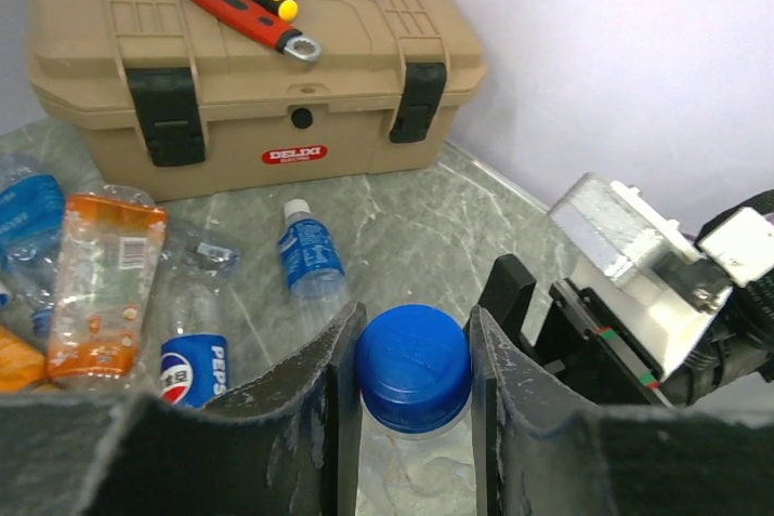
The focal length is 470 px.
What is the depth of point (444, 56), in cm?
51.8
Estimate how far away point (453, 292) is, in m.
0.607
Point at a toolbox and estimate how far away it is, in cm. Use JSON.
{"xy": [206, 115], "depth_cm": 44.0}
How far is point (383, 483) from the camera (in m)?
0.463
